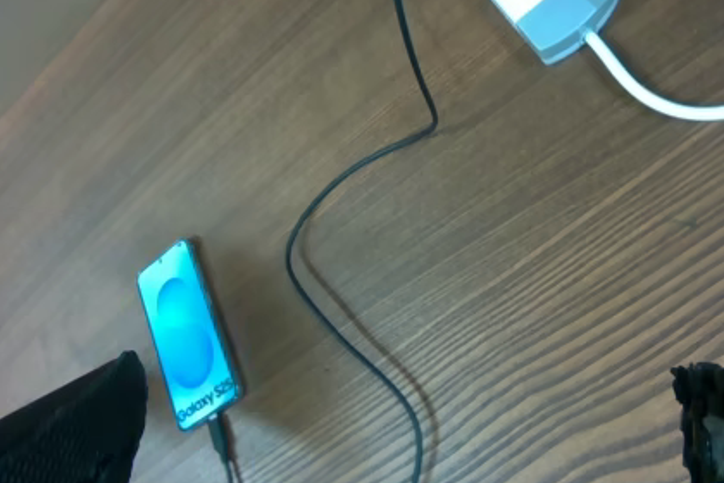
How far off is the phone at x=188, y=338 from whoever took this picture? Looks like 45.6 cm.
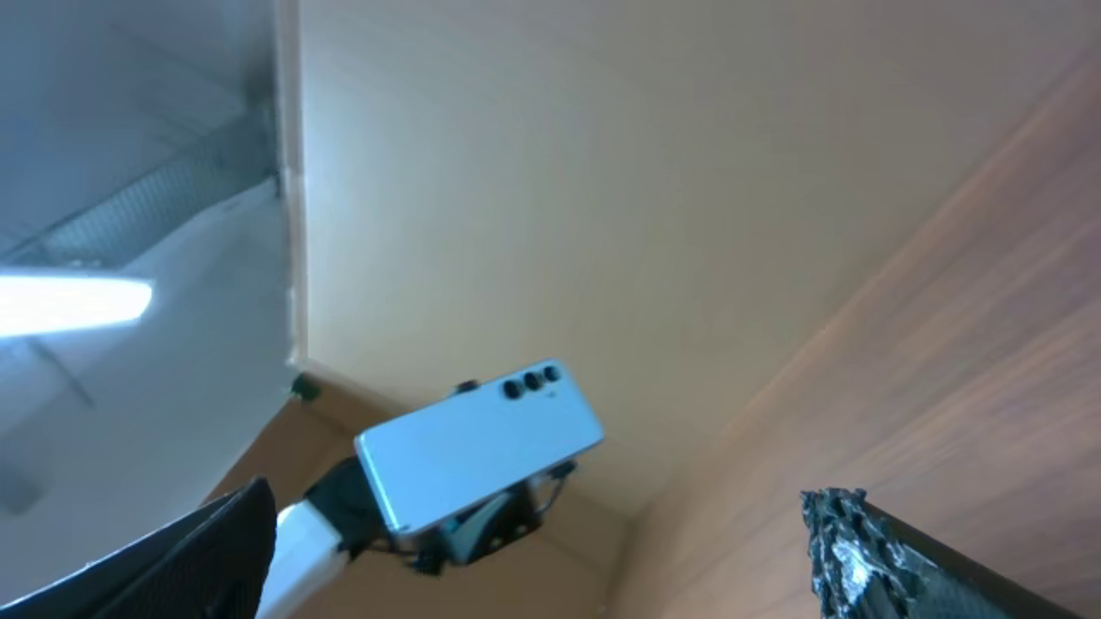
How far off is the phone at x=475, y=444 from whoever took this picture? Looks like 35.0 cm.
